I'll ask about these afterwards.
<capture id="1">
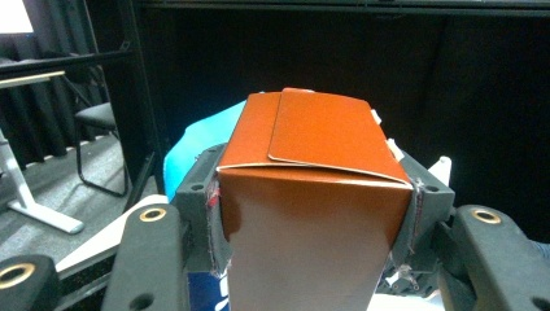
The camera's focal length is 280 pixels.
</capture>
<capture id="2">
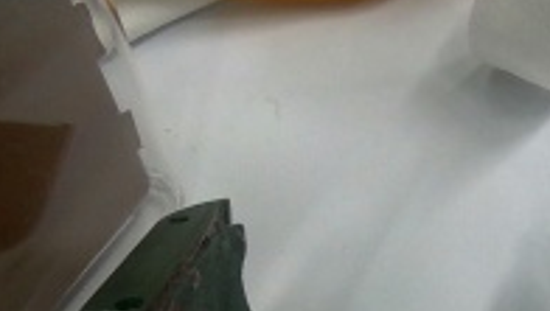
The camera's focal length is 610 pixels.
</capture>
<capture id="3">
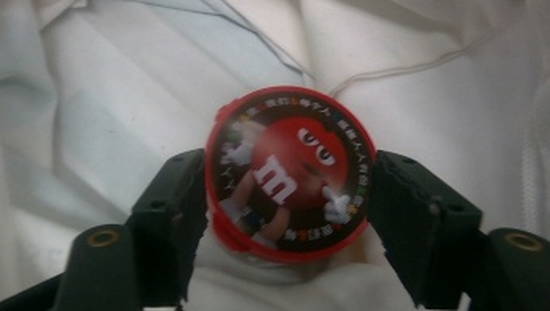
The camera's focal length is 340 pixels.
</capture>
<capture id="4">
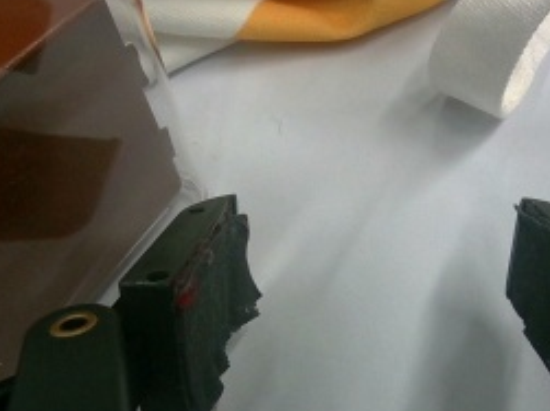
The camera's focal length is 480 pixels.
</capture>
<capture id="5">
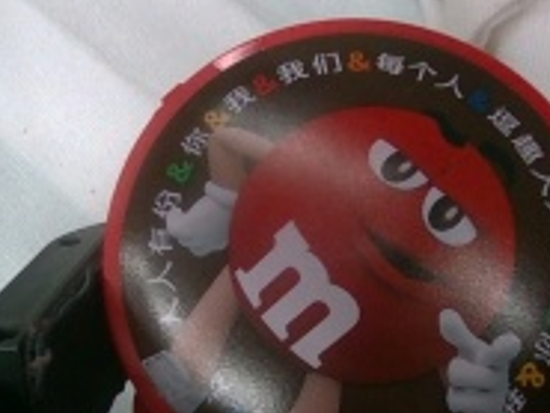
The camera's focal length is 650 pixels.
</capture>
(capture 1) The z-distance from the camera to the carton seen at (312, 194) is 3.1 inches.
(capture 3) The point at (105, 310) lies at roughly 2.0 inches from the camera.
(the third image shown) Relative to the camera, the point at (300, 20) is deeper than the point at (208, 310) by 3.0 inches.
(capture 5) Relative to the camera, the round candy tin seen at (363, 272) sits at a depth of 3.2 inches.
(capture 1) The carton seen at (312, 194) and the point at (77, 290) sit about 2.4 inches from each other.
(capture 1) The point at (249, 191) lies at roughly 3.1 inches from the camera.
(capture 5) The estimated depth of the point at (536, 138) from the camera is 3.3 inches.
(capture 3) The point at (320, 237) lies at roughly 4.7 inches from the camera.
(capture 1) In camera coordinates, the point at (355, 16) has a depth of 37.4 inches.
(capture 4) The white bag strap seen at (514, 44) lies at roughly 4.0 inches from the camera.
